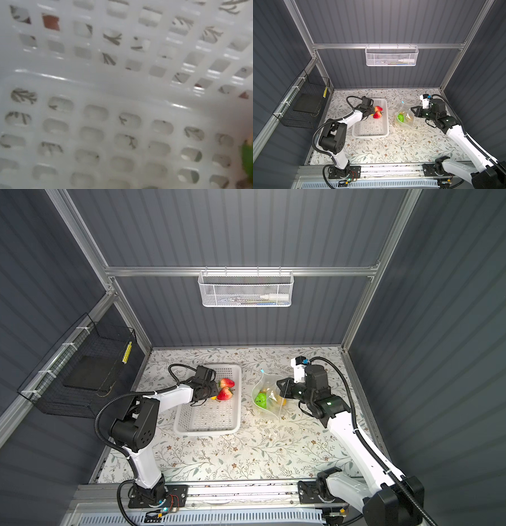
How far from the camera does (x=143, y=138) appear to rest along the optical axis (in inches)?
4.65

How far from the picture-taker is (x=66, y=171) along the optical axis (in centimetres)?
11.2

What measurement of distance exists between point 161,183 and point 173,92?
0.131 feet

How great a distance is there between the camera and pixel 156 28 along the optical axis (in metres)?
0.085

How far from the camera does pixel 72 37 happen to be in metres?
0.097

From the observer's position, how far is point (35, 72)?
0.117 meters

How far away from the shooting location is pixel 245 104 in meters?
0.114

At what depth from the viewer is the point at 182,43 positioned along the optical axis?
89 millimetres

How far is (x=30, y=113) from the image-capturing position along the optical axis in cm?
11.5

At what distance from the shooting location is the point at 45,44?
10.4 centimetres

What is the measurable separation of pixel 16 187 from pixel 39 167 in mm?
12

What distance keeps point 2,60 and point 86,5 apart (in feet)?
0.174

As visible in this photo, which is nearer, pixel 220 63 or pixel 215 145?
pixel 220 63

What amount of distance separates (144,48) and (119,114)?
1.39 inches

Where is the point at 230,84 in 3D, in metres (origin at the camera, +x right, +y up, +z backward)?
(0.044, 0.004, -0.105)

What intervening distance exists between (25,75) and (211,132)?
9.0 cm

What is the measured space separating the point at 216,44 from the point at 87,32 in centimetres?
4.5

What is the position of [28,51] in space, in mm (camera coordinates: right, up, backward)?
(-41, 17, -111)

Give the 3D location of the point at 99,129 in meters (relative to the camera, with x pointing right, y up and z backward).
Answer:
(-0.012, -0.015, -0.117)

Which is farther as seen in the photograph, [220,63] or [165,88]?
[165,88]
